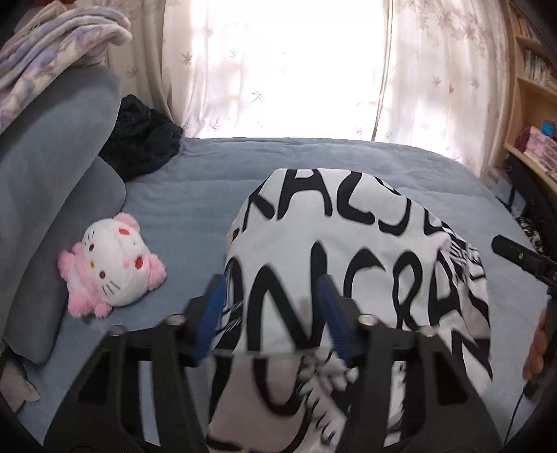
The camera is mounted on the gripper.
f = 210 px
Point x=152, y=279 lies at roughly 37.6 centimeters from the camera.
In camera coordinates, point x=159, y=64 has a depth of 80.5 centimeters.
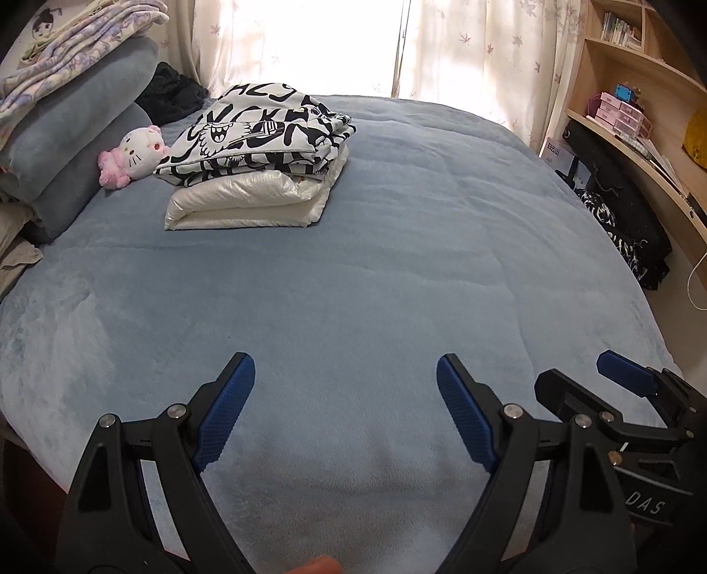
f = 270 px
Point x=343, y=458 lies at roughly 23.4 centimeters from the camera.
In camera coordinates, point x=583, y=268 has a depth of 43.6 centimeters.
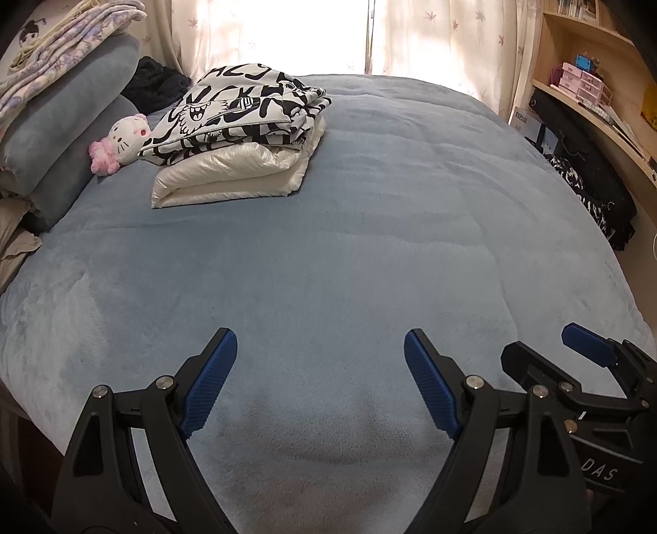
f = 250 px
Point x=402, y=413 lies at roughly 22.3 centimeters from the camera.
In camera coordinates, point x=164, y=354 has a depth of 25.7 centimeters.
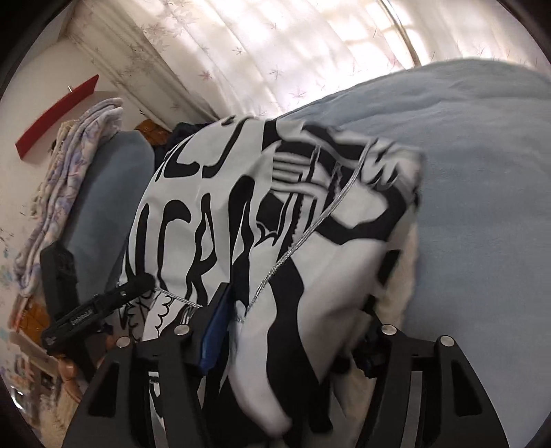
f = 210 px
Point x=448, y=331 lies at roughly 8.9 centimeters from the camera.
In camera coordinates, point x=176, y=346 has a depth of 6.0 centimeters.
